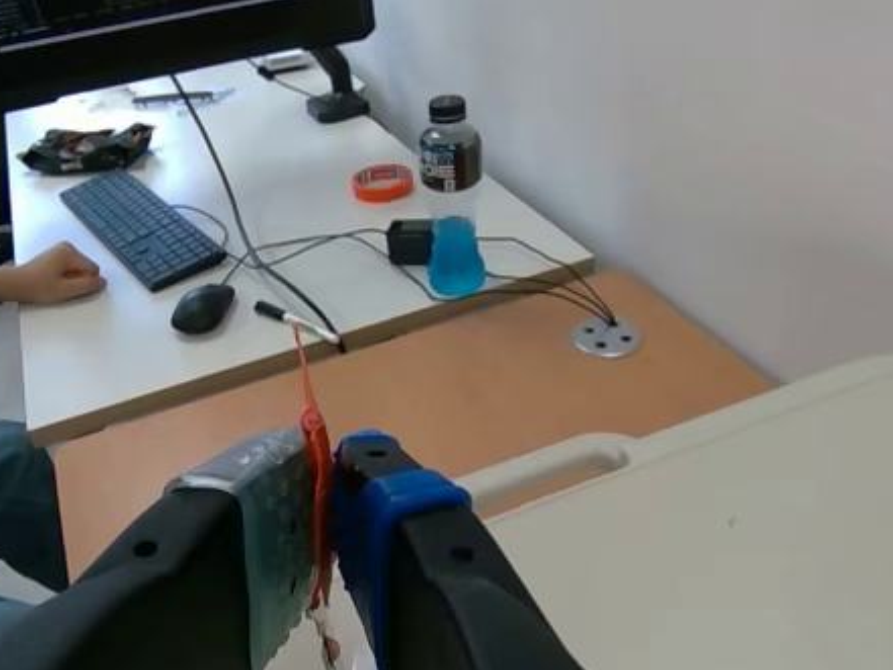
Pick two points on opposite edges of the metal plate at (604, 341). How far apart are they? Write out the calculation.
Actual size ≈ 7.4 cm
Opposite edges: (572, 338), (640, 338)
Size in pixels = 640 - 572 = 68 px
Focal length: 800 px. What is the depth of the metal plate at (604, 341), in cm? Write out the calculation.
Distance from the camera = focal length · actual size / size in pixels = 800 · 7.4 / 68 = 87.1 cm
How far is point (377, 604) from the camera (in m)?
0.11
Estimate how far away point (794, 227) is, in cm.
71.0
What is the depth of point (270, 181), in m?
1.24
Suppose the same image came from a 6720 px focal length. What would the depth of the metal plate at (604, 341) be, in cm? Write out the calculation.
Distance from the camera = focal length · actual size / size in pixels = 6720 · 7.4 / 68 = 731.3 cm
